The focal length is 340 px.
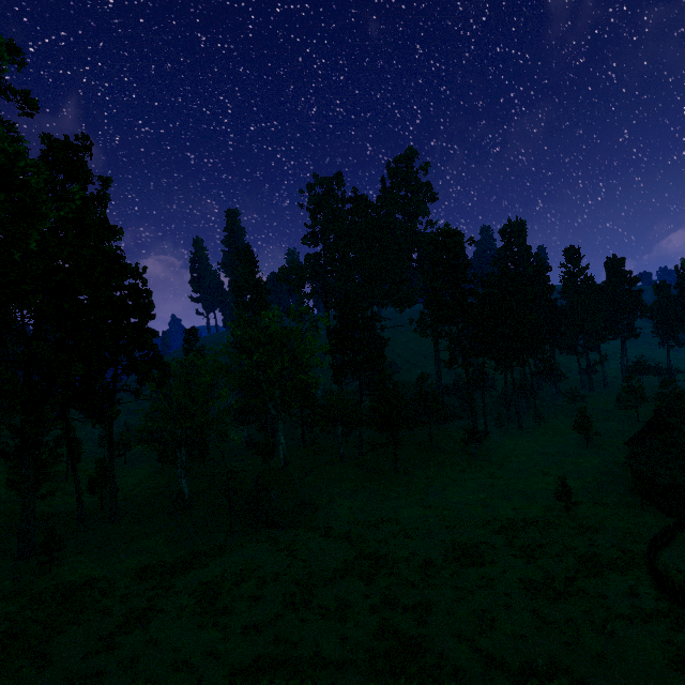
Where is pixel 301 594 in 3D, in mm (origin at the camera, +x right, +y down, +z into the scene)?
(-2848, 17421, 23672)

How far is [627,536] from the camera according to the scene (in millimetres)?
27703

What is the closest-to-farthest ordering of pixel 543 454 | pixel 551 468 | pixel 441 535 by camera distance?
pixel 441 535 < pixel 551 468 < pixel 543 454

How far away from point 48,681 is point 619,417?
3221 inches

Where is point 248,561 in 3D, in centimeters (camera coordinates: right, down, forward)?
(-780, 1822, 2852)

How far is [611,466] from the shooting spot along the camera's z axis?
42.6m

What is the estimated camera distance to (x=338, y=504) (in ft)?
129

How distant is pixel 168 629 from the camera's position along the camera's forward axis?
2119 cm

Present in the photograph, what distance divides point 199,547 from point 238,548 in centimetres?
474

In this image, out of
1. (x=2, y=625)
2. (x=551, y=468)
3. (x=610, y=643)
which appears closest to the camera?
(x=610, y=643)

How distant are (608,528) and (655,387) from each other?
65875 millimetres

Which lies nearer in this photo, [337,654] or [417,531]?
[337,654]

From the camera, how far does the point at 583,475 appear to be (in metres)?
40.7

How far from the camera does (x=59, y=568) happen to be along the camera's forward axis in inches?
1156

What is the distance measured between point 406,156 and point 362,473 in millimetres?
67361

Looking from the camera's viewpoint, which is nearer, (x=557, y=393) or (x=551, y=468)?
(x=551, y=468)

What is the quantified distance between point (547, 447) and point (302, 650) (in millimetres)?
49008

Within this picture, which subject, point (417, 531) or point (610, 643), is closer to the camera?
point (610, 643)

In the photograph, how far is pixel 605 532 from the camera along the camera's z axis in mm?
28766

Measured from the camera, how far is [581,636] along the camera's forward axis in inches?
719

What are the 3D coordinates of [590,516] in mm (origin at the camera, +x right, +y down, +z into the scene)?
(22947, 16107, 31719)

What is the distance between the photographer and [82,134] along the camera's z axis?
37469 mm

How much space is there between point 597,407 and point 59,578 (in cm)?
8581
